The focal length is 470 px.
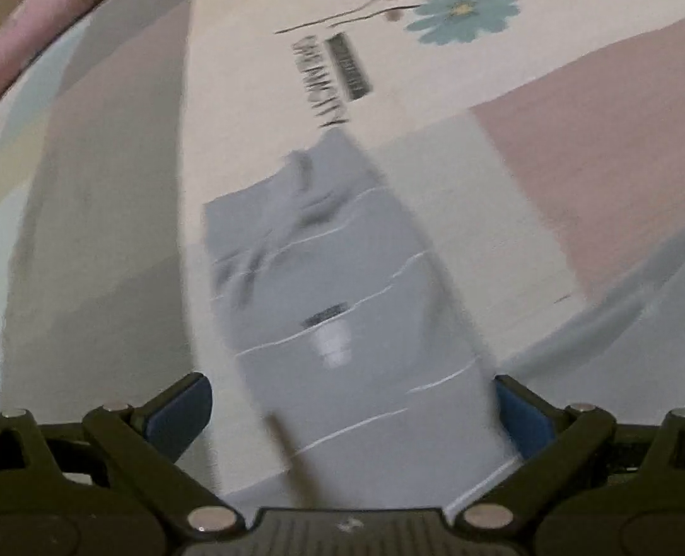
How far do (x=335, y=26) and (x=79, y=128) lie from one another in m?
0.291

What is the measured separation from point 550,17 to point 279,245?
0.643 ft

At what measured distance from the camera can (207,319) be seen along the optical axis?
22.7 centimetres

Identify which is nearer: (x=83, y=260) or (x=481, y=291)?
(x=481, y=291)

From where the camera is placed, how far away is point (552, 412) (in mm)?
102

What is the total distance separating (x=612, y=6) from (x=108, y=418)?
29.4cm

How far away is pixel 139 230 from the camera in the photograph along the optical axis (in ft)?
0.930

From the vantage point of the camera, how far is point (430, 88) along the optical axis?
0.228 metres

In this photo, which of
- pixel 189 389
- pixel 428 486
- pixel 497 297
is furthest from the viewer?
pixel 497 297

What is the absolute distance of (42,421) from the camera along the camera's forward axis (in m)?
0.263

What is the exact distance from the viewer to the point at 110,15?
562 mm

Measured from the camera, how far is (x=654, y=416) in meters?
0.124

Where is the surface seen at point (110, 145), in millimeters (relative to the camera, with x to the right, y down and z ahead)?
(-199, -112, 357)

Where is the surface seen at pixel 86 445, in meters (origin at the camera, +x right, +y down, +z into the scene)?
(-0.055, 0.036, 0.085)

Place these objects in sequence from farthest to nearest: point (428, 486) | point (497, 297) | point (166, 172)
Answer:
point (166, 172), point (497, 297), point (428, 486)

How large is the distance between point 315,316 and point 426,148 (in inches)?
3.66

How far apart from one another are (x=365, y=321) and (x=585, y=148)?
12.1 centimetres

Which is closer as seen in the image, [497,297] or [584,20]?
[497,297]

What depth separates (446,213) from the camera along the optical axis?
0.639 ft

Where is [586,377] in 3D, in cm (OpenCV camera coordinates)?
(8.1, 3.3, 13.9)

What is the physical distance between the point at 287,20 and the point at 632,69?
0.248 meters

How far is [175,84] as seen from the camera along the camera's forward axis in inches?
13.66

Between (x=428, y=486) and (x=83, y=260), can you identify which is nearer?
(x=428, y=486)
